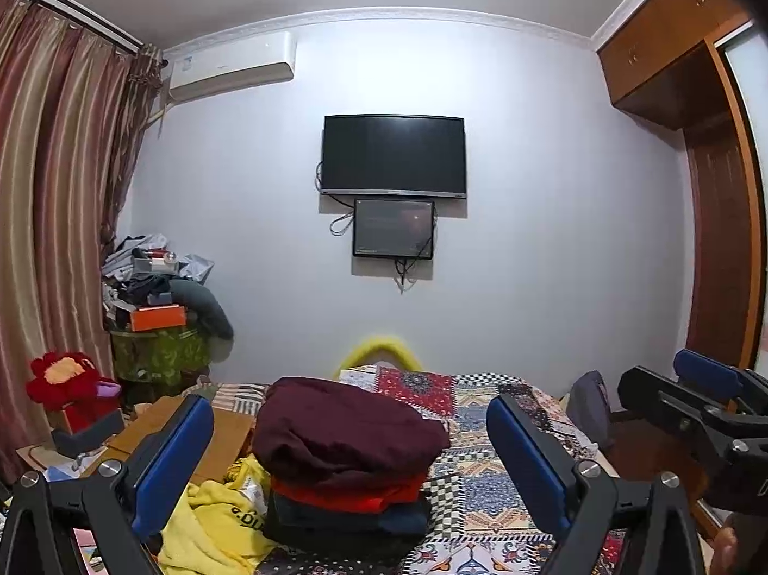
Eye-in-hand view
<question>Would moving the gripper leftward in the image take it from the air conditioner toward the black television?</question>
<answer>no</answer>
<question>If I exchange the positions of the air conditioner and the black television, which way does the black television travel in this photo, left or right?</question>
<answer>left</answer>
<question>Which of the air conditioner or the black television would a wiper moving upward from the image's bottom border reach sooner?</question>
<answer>the black television</answer>
